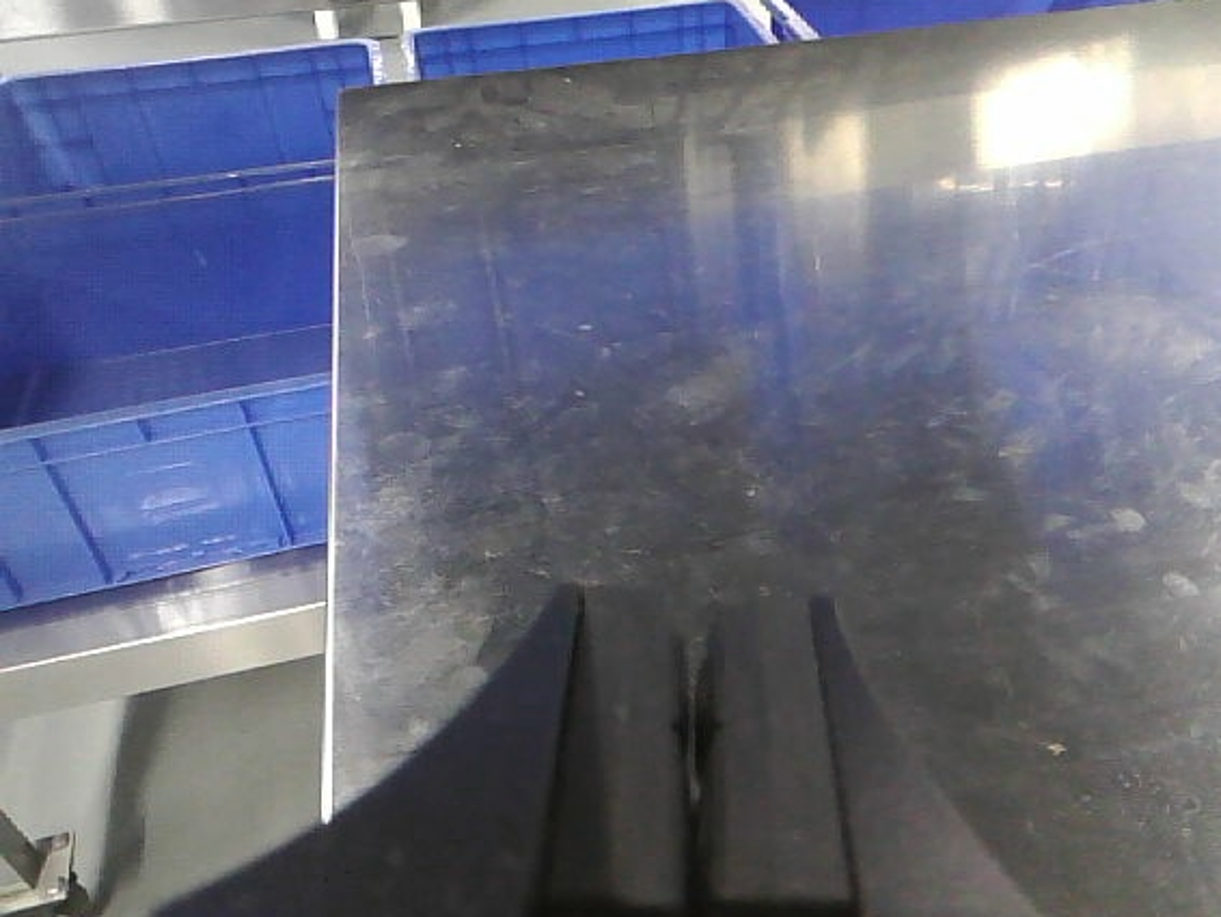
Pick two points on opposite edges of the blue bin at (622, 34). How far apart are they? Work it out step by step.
True span ≈ 38.6 cm
Edges: (411, 55), (759, 22)
Apparent span = √((759 - 411)² + (55 - 22)²) = 350 px
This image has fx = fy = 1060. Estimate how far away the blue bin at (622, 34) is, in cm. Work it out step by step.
Depth = focal length · true span / apparent span = 1060 · 38.6 / 350 = 116.9 cm
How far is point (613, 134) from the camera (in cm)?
52.3
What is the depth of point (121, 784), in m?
0.998
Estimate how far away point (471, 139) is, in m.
0.519
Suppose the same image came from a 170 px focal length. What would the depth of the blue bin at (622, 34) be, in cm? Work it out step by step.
Depth = focal length · true span / apparent span = 170 · 38.6 / 350 = 18.7 cm
